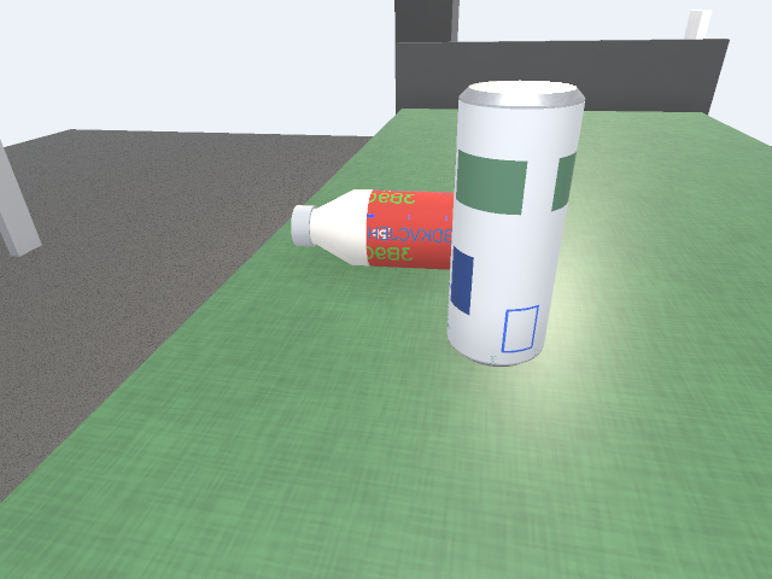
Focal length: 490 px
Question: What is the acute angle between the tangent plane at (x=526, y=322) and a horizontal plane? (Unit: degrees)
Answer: 90 deg

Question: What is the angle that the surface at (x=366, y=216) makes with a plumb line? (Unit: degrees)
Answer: 39 deg

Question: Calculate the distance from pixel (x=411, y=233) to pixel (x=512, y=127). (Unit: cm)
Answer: 13.7 centimeters

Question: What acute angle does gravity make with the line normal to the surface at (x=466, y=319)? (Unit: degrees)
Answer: 90 deg

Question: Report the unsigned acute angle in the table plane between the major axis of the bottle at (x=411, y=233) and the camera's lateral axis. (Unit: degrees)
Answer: 8 deg

